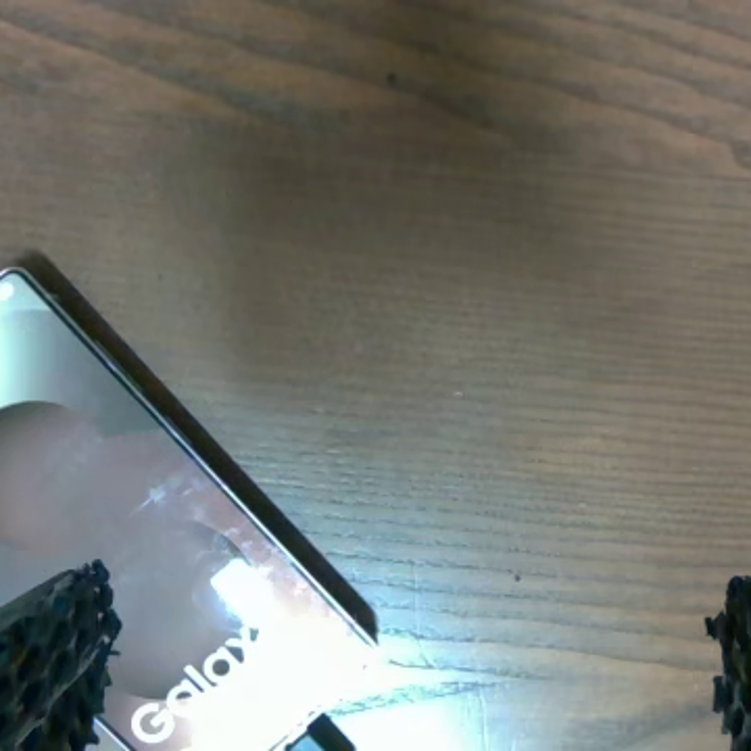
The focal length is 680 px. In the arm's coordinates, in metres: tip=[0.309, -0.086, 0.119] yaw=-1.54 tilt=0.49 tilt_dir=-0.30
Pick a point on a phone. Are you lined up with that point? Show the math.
Phone: pixel (74, 501)
Spot straight below the gripper: (361, 480)
Error right in the image ≈ -0.086 m
Error up in the image ≈ -0.003 m
Image right, in the arm's axes = (cos(yaw), sin(yaw)) = (cos(-1.54), sin(-1.54)) = (0.031, -1.000)
Image up, in the arm's axes = (-sin(yaw), cos(yaw)) = (1.000, 0.031)
Move = error right · image right + error up · image up = -0.086 · (0.031, -1.000) + (-0.003) · (1.000, 0.031) = (-0.006, 0.086) m
Target = tip + move = (0.309, -0.086) + (-0.006, 0.086) = (0.303, 0.000) m
Distance to move = √((-0.006)² + 0.086²) = 0.086 m
Lined up (within 0.02 m)? 0.086 ≥ 0.02, so no
